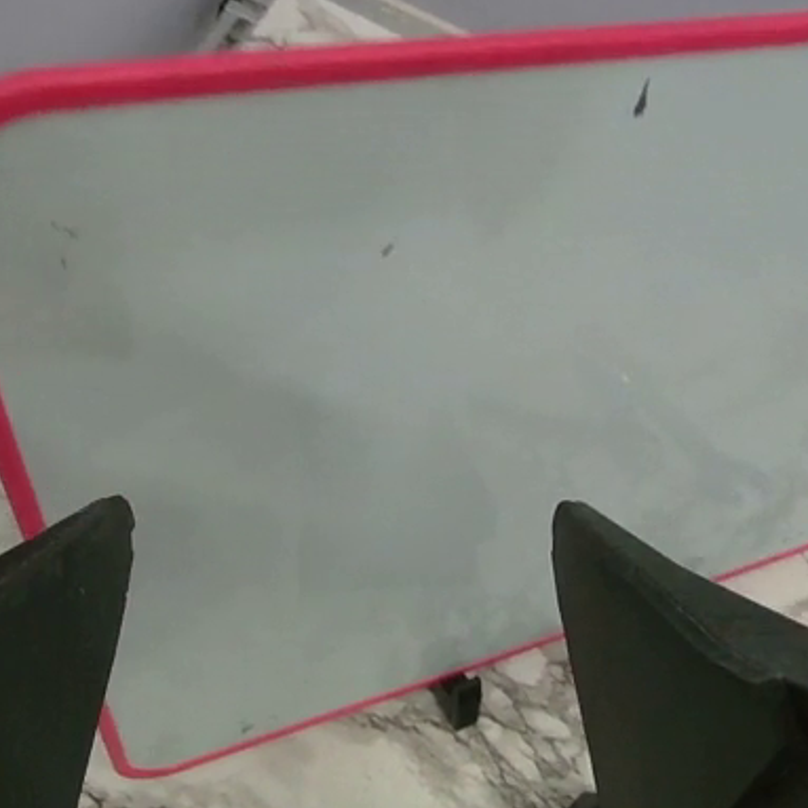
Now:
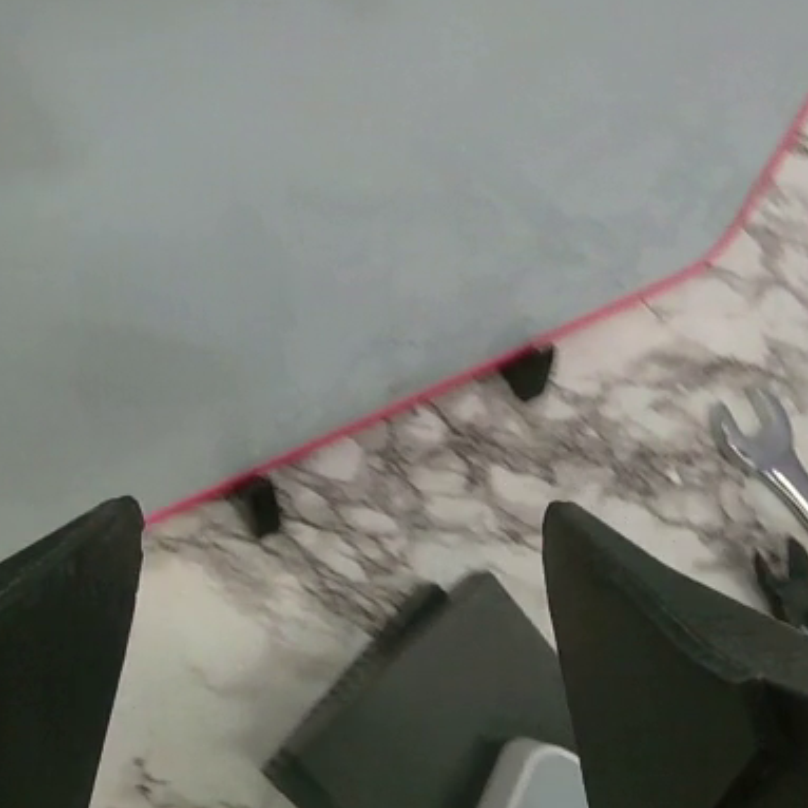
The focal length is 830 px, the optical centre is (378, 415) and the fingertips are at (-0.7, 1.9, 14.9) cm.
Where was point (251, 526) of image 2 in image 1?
[450, 716]
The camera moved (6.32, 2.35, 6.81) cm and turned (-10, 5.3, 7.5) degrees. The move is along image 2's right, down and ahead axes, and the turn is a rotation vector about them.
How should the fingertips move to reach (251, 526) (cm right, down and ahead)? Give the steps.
Same point in image 1: (450, 716)
Lens distortion: small
Without the rotation = (450, 716) rotated by (10, -5.3, -7.5) degrees = (399, 553)
Shift in x = 399 − 251 = 148 px
Pixels from centre = 399 − 378 = 21 px
Depth = (focal length × move right − pixels from centre × move ahead) / shift = (830 × 6.32 − 21 × 6.81) / 148 = (5245.6 − 143.01) / 148 = 5102.59 / 148 = 34.5 cm
Right of the camera = (x − centre x) × depth / focal length = (251 − 378) × 34.5 / 830 = -5.3 cm
Down from the camera = (y − centre y) × depth / focal length = (526 − 415) × 34.5 / 830 = 4.6 cm
Offset = (right, down, depth) − fingertips = (-5.3, 4.6, 34.5) − (-0.7, 1.9, 14.9) = (-4.6, 2.7, 19.6) cm
Between the fingers? no
